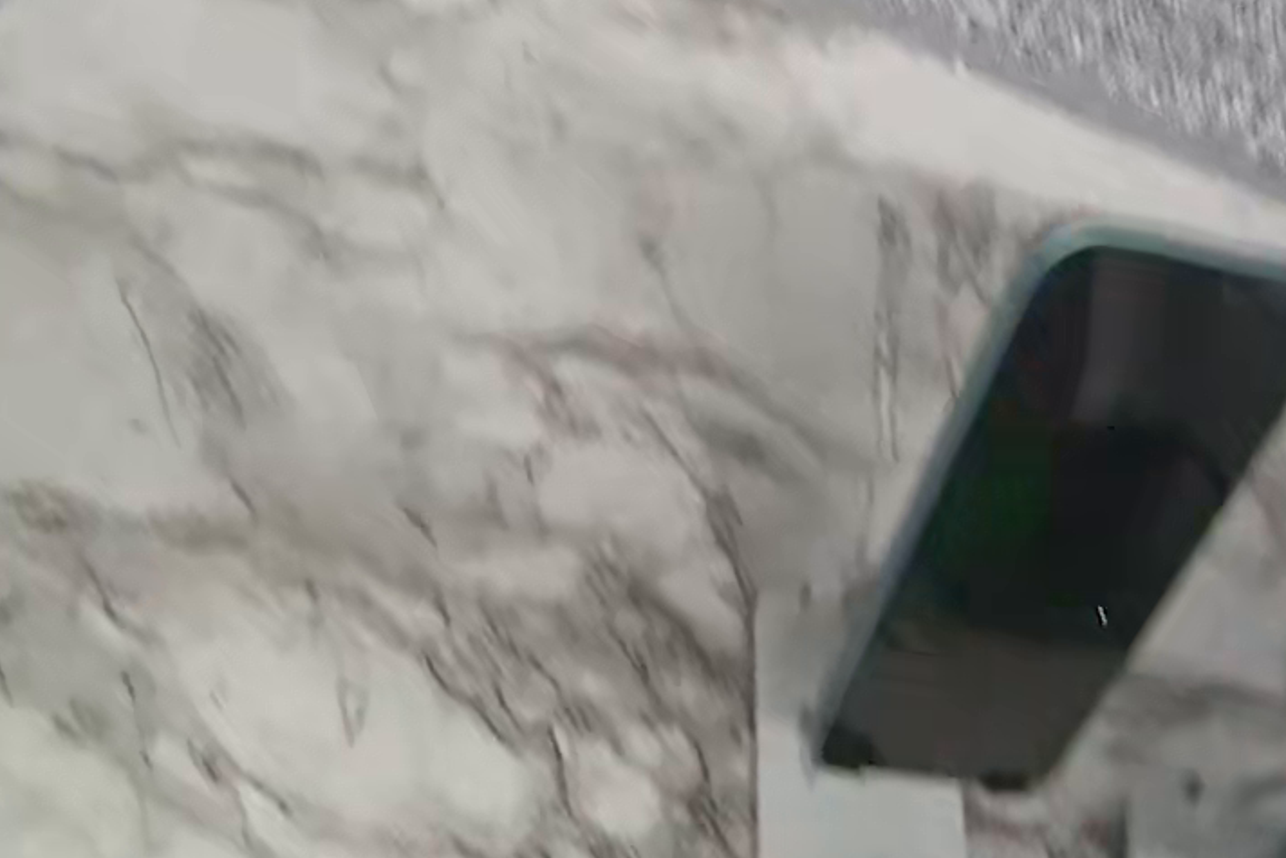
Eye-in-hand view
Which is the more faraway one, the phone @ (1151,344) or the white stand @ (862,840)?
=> white stand
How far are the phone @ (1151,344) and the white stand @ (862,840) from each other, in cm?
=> 16.4
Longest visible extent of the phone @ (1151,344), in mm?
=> 141
